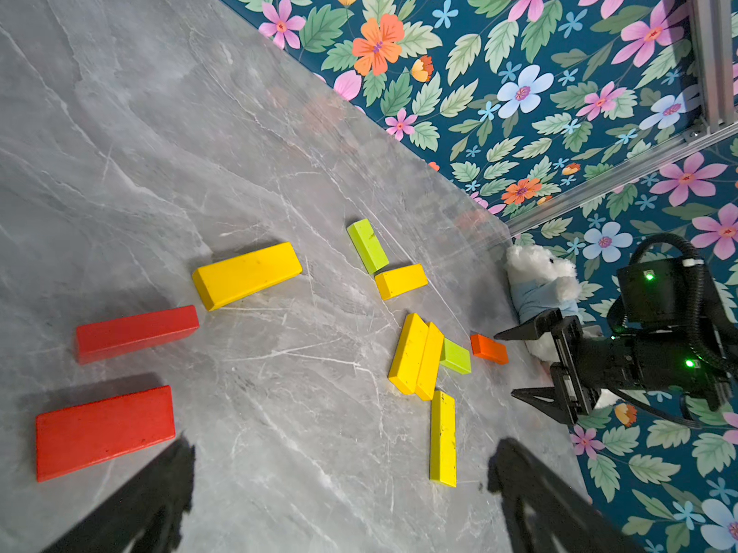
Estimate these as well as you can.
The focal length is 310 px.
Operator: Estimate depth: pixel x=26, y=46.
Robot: It's 20.2 cm away.
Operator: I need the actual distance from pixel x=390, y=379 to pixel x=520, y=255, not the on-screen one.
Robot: I get 45.1 cm.
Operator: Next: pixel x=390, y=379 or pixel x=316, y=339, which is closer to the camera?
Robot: Looks like pixel x=316, y=339.
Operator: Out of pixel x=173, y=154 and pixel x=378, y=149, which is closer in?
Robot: Pixel x=173, y=154, I think.
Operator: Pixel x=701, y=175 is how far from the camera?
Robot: About 64.7 cm.
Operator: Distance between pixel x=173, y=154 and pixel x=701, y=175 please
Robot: Around 90.8 cm, point to point.
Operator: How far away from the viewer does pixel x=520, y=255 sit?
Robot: The camera is 65.6 cm from pixel x=520, y=255.
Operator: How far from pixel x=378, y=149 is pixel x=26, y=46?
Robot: About 39.3 cm, straight-line.
